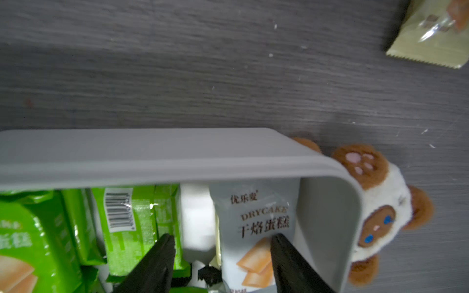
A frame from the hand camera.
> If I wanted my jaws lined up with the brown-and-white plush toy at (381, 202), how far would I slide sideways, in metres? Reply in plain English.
0.090m right, roughly.
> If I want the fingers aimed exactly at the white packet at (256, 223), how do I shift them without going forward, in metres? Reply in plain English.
Translate 0.014m right and 0.015m up.
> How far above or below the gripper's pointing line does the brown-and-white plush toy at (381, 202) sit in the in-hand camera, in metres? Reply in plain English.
0.017m up.
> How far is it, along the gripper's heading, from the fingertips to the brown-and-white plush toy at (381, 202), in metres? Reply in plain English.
0.011m.
